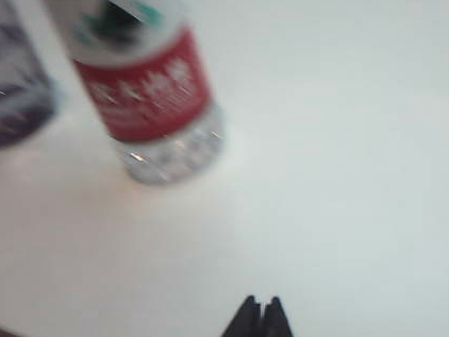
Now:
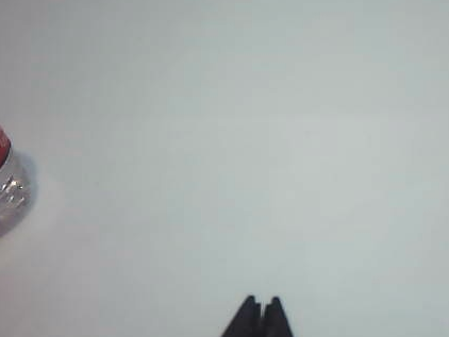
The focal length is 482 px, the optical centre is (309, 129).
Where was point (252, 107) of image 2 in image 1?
[446, 90]
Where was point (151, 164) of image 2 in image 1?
[336, 134]
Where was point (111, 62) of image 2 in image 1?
[298, 22]
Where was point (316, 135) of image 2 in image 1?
out of view
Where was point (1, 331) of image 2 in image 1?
[189, 274]
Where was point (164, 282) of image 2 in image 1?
[347, 263]
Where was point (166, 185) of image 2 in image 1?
[351, 159]
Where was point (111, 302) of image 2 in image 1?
[293, 271]
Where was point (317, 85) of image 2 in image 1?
out of view
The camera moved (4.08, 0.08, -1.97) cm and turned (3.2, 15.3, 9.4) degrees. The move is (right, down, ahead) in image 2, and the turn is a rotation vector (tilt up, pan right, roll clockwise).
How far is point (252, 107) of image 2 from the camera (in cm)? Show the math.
Same point in image 1: (446, 90)
Lens distortion: small
With the camera's turn undone = (446, 90) rotated by (-3.2, -15.3, -9.4) degrees = (308, 107)
Shift in x = 308 - 252 = 56 px
Pixels from centre = 308 - 309 = -1 px
Depth = (focal length * move right - pixels from centre * move ahead) / shift = (482 * 4.08 - (-1) * (-1.97)) / 56 = (1966.56 - 1.97) / 56 = 1964.59 / 56 = 35.1 cm
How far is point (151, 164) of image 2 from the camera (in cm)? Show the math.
Same point in image 1: (336, 134)
Lens distortion: small
With the camera's turn undone = (336, 134) rotated by (-3.2, -15.3, -9.4) degrees = (209, 168)
Shift in x = 209 - 151 = 58 px
Pixels from centre = 209 - 309 = -100 px
Depth = (focal length * move right - pixels from centre * move ahead) / shift = (482 * 4.08 - (-100) * (-1.97)) / 58 = (1966.56 - 197) / 58 = 1769.56 / 58 = 30.5 cm
